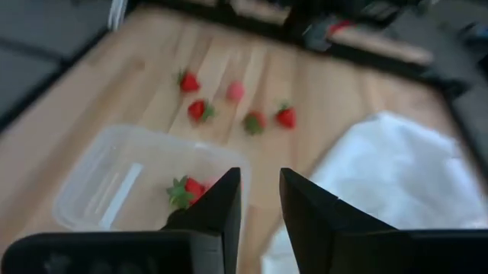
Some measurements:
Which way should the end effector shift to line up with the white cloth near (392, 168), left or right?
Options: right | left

right

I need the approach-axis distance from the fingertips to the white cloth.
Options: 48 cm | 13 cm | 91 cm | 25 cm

25 cm

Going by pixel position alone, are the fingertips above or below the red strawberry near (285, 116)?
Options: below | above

below

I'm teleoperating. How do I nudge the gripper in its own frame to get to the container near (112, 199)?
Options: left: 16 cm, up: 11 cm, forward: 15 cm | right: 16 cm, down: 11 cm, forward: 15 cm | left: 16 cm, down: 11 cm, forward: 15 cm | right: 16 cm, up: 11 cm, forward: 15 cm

left: 16 cm, down: 11 cm, forward: 15 cm

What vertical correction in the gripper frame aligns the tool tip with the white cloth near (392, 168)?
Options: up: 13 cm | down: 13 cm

down: 13 cm

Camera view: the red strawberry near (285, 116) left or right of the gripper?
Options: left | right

right

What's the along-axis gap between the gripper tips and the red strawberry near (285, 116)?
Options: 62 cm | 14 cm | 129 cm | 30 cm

30 cm

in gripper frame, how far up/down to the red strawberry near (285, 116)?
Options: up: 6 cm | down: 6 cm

down: 6 cm

